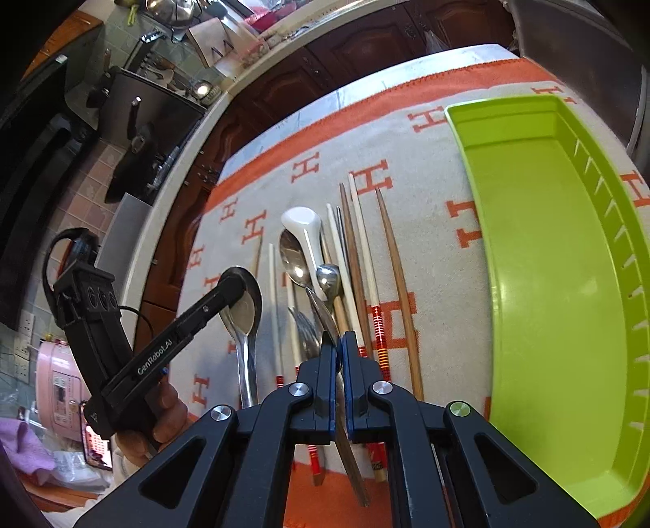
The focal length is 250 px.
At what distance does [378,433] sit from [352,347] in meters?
0.04

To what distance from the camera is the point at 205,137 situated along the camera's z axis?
609 millimetres

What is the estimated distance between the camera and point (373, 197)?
0.760ft

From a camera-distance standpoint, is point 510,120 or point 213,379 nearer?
point 510,120

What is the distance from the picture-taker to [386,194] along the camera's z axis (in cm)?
22.5

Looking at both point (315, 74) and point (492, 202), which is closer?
point (492, 202)

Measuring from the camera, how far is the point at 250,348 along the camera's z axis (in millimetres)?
217

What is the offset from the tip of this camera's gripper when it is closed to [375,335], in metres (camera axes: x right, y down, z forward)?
(0.028, 0.005, 0.049)

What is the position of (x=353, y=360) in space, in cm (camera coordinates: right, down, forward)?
(0.7, 3.2, 9.6)

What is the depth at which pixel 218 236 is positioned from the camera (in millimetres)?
389

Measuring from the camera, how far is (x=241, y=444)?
61 millimetres

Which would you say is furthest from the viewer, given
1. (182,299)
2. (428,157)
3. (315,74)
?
(315,74)

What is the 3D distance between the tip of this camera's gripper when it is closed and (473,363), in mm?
90

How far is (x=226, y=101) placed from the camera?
0.69m

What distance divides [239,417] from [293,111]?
1053 millimetres

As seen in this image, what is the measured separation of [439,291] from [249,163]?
0.44 m

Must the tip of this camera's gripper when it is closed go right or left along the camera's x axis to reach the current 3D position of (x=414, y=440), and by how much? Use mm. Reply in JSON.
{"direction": "right", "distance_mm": 20}

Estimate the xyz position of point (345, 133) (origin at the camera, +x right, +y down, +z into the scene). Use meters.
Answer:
(0.013, -0.198, 0.298)

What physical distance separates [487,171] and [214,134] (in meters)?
0.81

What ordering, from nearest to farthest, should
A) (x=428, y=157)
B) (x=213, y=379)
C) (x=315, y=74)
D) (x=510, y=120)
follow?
(x=510, y=120) → (x=428, y=157) → (x=213, y=379) → (x=315, y=74)

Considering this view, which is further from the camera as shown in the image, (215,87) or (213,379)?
(215,87)

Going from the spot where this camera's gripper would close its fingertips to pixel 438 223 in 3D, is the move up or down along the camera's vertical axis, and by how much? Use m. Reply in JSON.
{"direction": "up", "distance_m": 0.082}

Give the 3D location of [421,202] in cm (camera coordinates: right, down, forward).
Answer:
(7.4, -6.7, 20.0)

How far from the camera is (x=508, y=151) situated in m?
0.16

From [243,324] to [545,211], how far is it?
269mm

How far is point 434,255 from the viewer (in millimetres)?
179

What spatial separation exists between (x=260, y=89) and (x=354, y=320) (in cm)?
97.1
